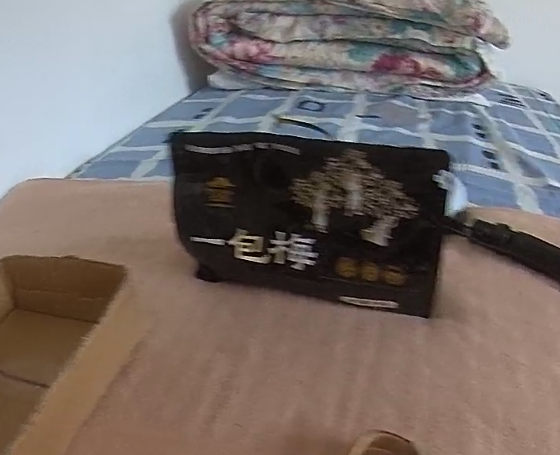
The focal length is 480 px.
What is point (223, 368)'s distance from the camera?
0.35 m

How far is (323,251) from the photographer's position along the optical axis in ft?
1.31

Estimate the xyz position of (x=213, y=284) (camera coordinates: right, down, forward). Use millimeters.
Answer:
(-62, 54, 445)

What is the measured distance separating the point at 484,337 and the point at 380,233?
0.409 feet

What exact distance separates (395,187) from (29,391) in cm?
32.9

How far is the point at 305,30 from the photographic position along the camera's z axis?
1098mm

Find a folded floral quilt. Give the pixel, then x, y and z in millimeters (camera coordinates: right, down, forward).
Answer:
(348,32), at (174, -479, 1078)

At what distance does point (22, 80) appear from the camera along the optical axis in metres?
0.67

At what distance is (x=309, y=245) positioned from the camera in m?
0.40

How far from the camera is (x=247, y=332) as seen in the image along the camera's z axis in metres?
0.38

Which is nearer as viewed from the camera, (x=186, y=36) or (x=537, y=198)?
(x=537, y=198)

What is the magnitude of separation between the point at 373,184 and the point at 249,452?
0.714ft

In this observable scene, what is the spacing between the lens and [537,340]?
0.37m

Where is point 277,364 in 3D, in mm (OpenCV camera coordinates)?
(-1, 103, 350)

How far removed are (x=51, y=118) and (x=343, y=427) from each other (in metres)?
0.71

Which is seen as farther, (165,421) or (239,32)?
(239,32)

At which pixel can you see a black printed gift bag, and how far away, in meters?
(312, 229), 0.397 meters

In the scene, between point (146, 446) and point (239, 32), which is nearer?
point (146, 446)

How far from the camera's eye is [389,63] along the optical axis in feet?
3.57
